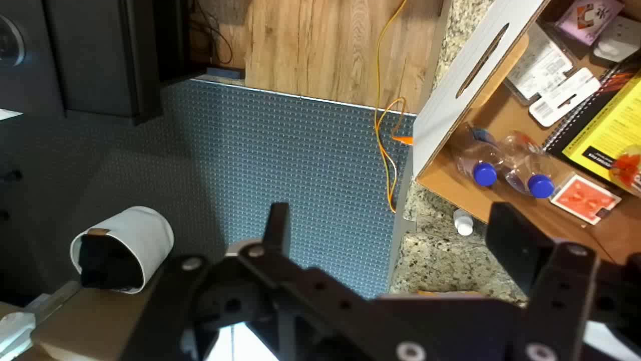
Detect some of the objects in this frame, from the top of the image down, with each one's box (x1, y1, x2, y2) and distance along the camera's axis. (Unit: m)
cardboard box: [413, 0, 641, 263], 0.630 m
pink snack packet: [555, 0, 624, 45], 0.525 m
black cabinet: [0, 0, 206, 125], 0.913 m
plastic water bottle: [448, 123, 502, 187], 0.560 m
plastic water bottle: [499, 131, 556, 199], 0.580 m
red playing card box: [550, 174, 621, 225], 0.670 m
white plastic bottle: [453, 209, 473, 236], 0.675 m
cardboard box: [32, 276, 159, 361], 1.780 m

